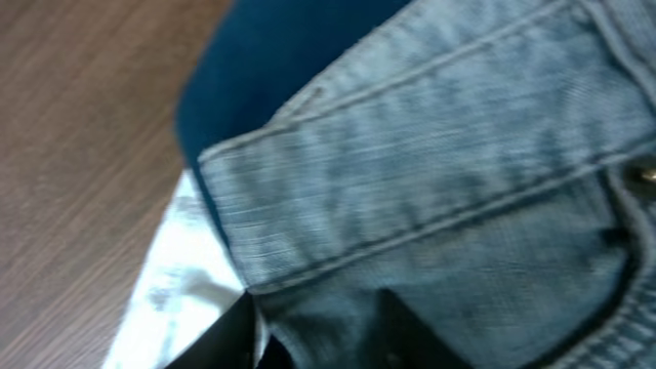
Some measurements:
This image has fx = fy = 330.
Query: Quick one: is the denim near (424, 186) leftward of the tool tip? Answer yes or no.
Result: No.
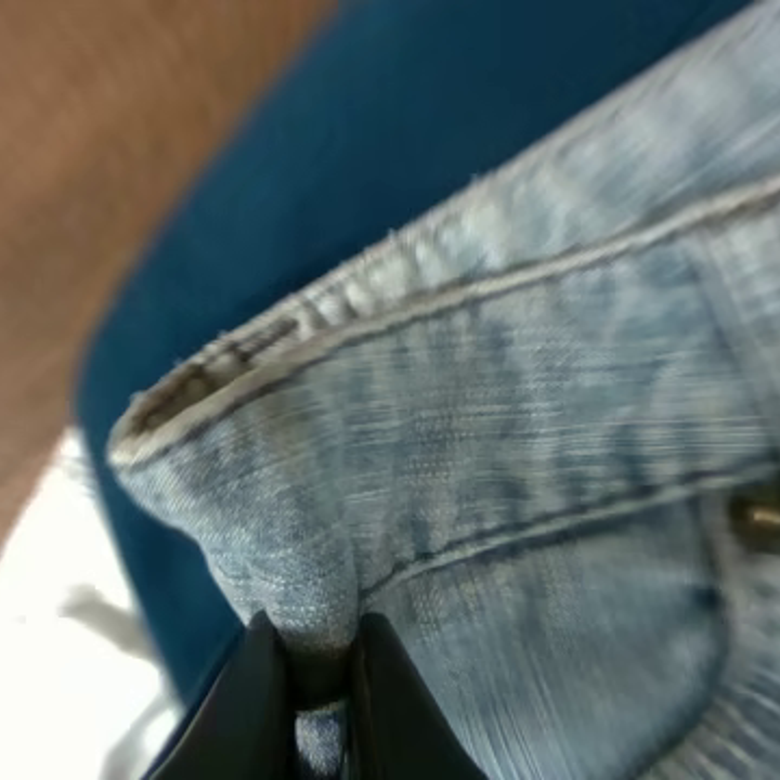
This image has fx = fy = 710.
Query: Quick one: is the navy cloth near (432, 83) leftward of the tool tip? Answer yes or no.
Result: No.
